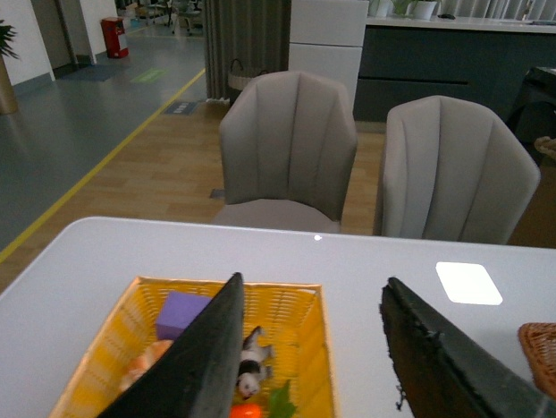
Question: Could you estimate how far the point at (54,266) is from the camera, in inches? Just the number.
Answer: 25.3

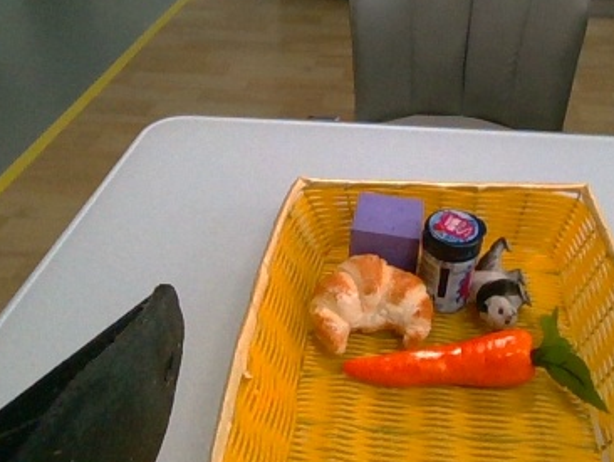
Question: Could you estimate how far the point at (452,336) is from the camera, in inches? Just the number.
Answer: 21.1

